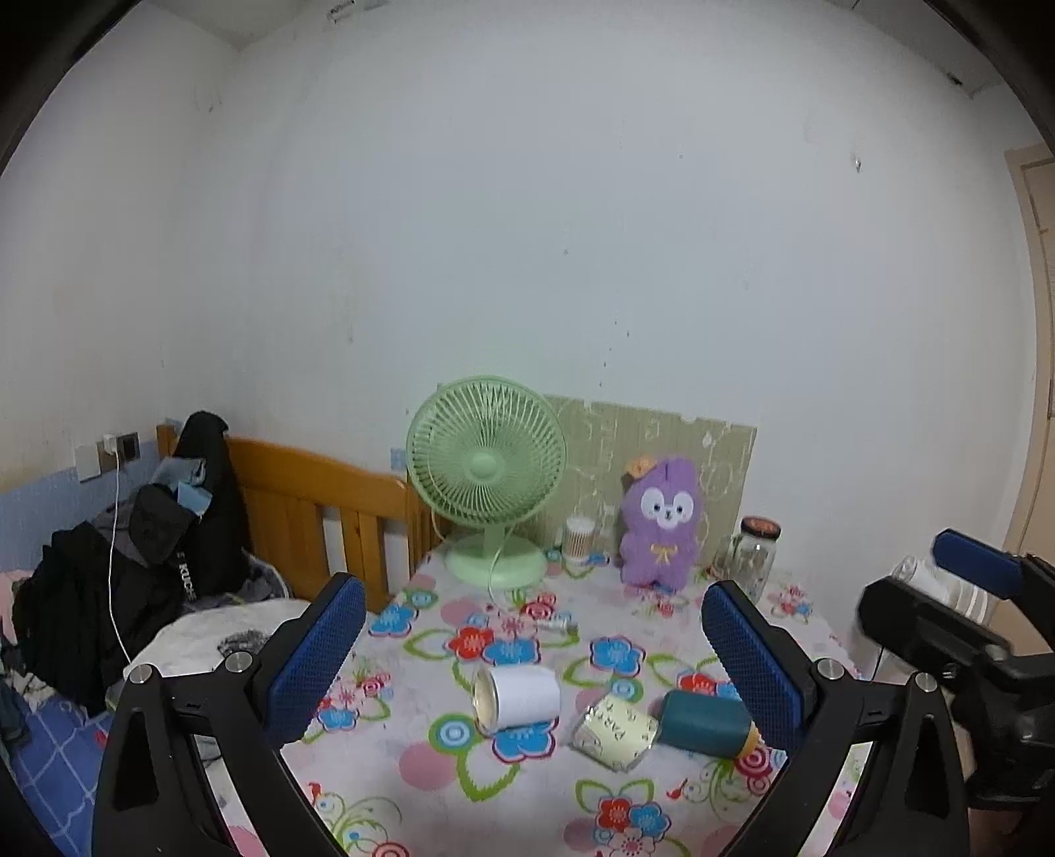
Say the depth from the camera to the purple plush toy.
0.644 m.
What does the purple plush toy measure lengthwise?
0.212 m.
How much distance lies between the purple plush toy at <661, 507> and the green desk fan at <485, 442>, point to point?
0.318 m.
